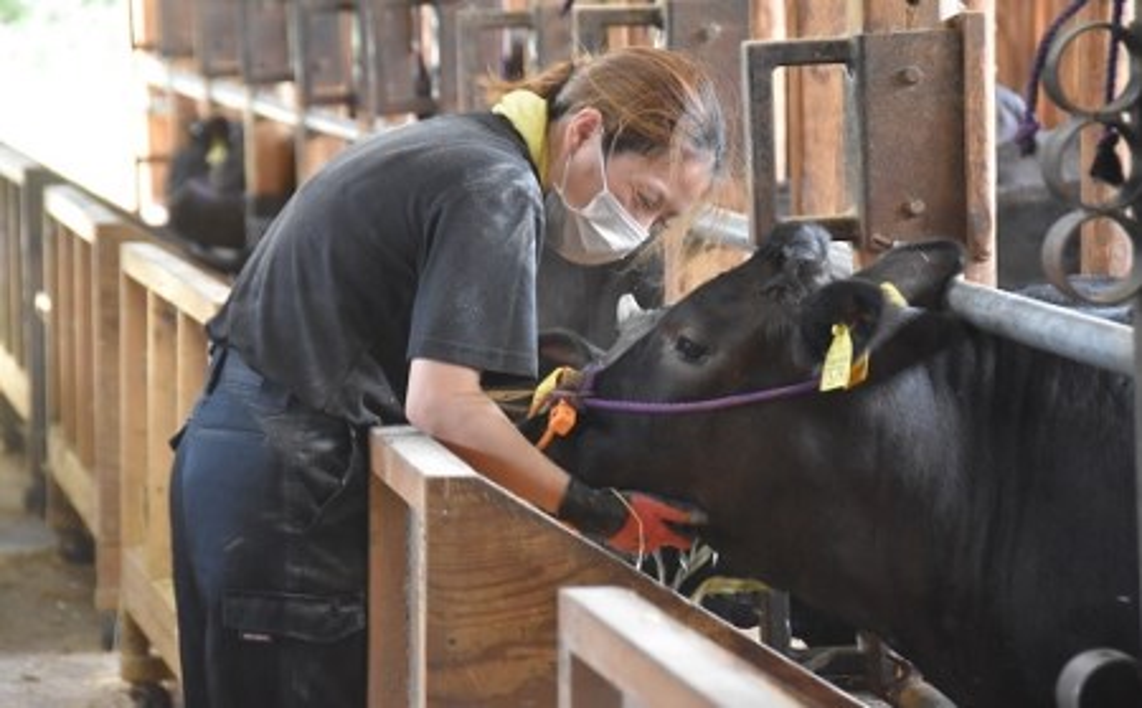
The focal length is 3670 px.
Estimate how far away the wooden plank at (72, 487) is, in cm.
1174.4
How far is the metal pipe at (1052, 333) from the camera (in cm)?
545.8
